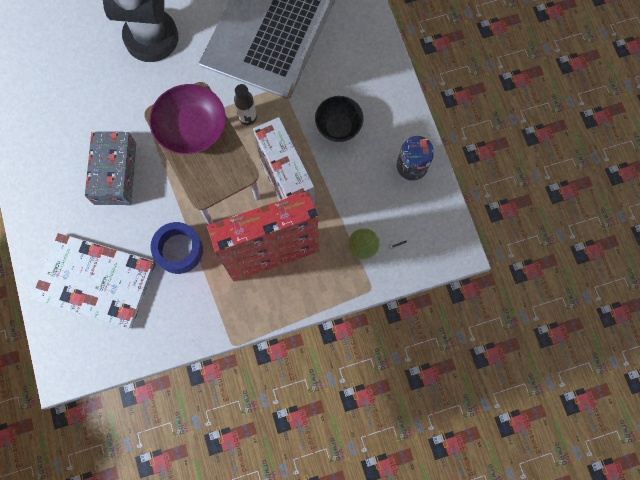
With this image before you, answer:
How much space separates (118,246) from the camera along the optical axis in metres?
1.573

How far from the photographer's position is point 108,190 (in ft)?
5.040

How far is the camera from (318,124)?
1621 millimetres

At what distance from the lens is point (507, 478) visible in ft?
7.550

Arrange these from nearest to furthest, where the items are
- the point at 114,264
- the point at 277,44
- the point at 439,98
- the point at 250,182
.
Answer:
the point at 250,182 → the point at 114,264 → the point at 277,44 → the point at 439,98

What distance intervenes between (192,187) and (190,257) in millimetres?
175

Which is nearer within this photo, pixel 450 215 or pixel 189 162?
pixel 189 162

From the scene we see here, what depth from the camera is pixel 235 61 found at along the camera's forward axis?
1.679 metres

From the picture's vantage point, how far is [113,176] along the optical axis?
5.068 ft

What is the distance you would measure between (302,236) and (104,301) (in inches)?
18.81

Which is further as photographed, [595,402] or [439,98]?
[439,98]

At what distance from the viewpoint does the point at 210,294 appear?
5.066 feet

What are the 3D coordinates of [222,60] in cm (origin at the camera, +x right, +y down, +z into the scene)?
(-23.8, -43.8, 168.0)

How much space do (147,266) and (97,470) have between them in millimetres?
1111

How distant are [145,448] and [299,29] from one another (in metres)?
1.476

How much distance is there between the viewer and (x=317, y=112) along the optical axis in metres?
1.612

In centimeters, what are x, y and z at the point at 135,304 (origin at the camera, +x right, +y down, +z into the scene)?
(-40.6, 14.2, 151.5)

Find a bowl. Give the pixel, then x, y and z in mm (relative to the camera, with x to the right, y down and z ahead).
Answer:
[187,119], at (-280, -255, 1457)
